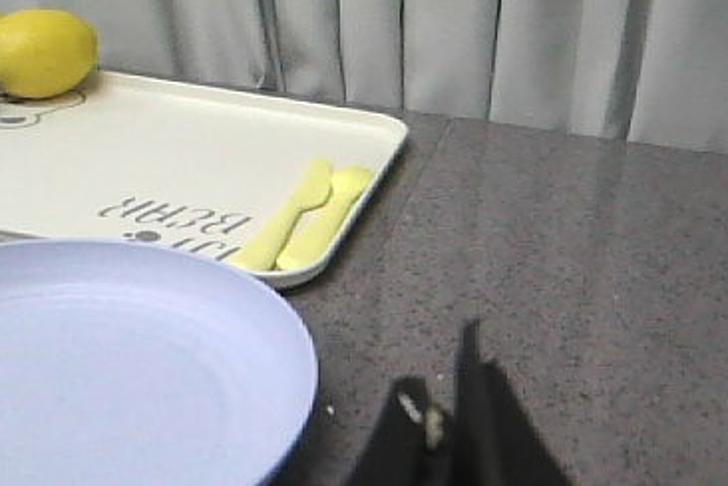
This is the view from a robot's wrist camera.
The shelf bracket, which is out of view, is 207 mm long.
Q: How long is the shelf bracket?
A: 207 mm
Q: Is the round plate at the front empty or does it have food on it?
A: The part of the plate in view is empty.
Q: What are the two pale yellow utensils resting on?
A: They are resting on the cream-coloured tray.
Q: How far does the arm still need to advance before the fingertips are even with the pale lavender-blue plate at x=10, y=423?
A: Close to 240 mm.
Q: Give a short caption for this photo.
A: Plate and tray on a speckled countertop
